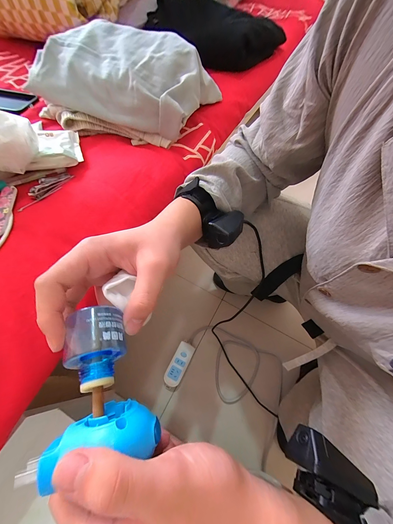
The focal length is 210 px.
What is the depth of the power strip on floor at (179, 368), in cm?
64.5
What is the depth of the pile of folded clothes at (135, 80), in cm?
41.8
